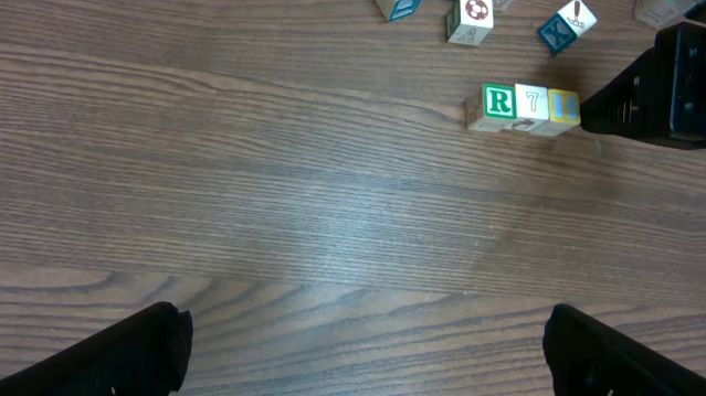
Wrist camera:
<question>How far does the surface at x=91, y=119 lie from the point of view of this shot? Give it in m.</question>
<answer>0.267</answer>
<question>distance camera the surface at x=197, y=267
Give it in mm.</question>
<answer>262</answer>
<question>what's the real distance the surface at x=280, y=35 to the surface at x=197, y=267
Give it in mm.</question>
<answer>201</answer>
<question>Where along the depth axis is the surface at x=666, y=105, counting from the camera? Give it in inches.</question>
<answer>8.4</answer>
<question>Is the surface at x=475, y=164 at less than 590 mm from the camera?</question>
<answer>yes</answer>
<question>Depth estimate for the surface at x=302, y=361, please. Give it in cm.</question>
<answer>26.3</answer>
